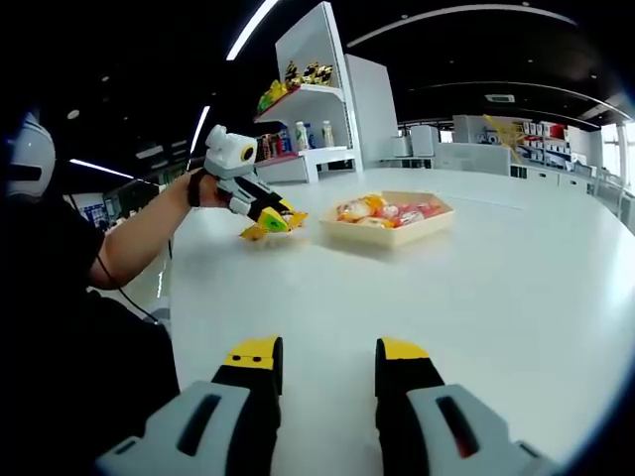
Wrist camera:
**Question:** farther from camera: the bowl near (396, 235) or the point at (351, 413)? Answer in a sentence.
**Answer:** The bowl near (396, 235) is further.

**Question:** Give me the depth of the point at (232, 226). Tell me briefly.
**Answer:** Close to 483 millimetres.

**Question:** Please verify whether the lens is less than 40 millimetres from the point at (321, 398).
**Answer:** no

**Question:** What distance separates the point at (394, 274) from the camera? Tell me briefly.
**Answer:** Depth: 203 millimetres.

